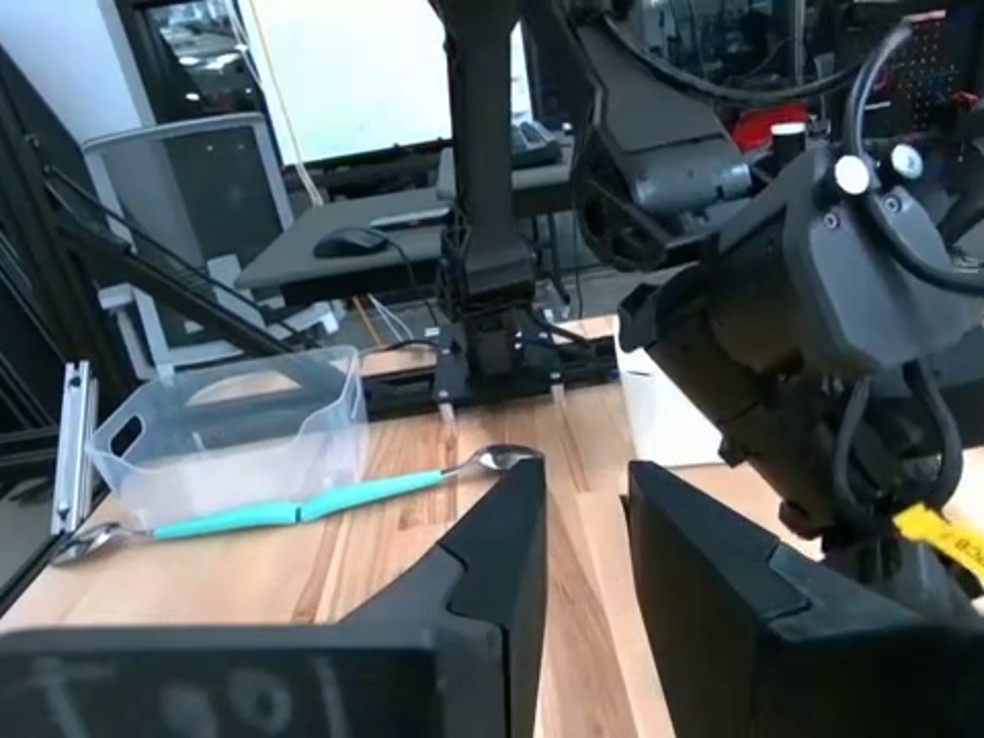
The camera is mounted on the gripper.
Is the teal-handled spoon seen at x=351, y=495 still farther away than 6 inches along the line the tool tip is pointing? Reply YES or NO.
YES
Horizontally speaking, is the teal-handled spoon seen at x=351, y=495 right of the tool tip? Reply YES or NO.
NO
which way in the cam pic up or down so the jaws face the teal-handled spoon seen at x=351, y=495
down
